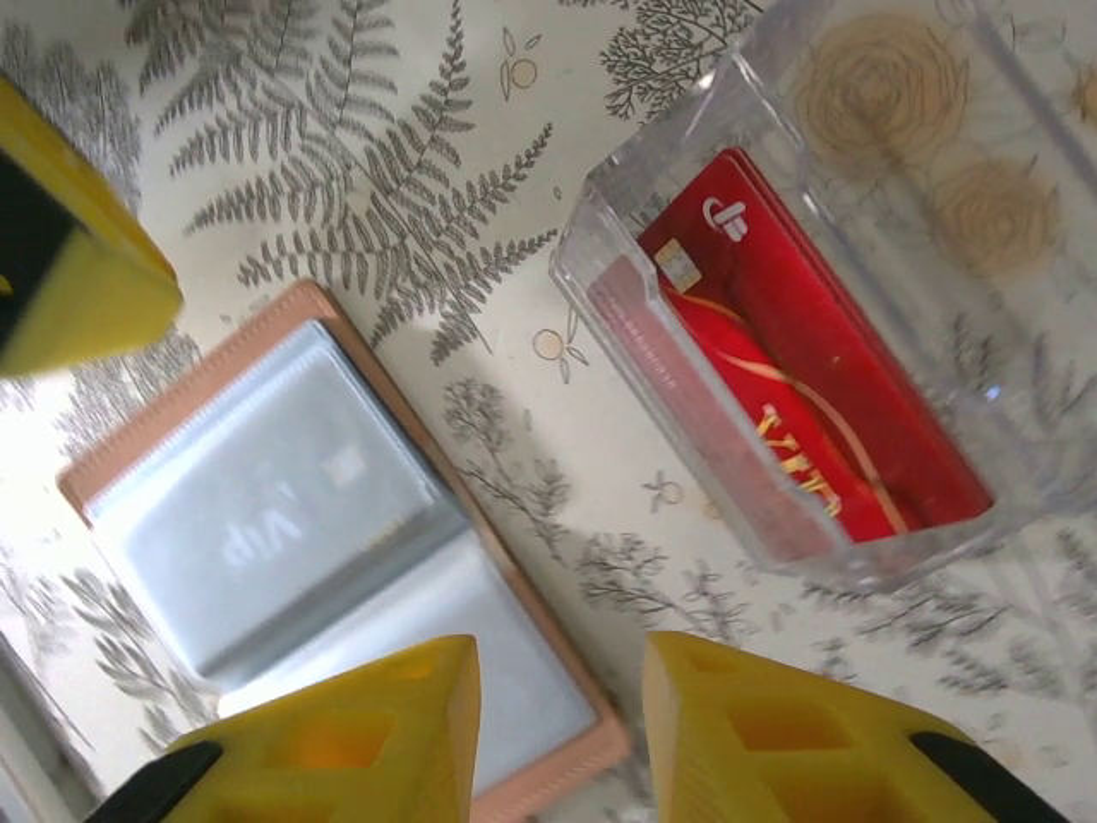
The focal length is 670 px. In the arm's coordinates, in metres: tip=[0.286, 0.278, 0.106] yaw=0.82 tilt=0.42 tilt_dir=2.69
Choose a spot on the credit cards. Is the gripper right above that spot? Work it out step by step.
Credit cards: pixel (806, 395)
Where the gripper would land: (602, 526)
Gap right in the picture ~ 0.045 m
Gap up in the picture ~ 0.037 m
Picture right, in the arm's axes = (cos(yaw), sin(yaw)) = (cos(0.82), sin(0.82)) = (0.682, 0.731)
Picture up, in the arm's axes = (-sin(yaw), cos(yaw)) = (-0.731, 0.682)
Move = gap right * picture right + gap up * picture up = 0.045 * (0.682, 0.731) + 0.037 * (-0.731, 0.682) = (0.004, 0.058) m
Target = tip + move = (0.286, 0.278) + (0.004, 0.058) = (0.290, 0.336) m
Length of the move = sqrt(0.004**2 + 0.058**2) = 0.058 m
Lined up (within 0.02 m)? 0.058 >= 0.02, so no
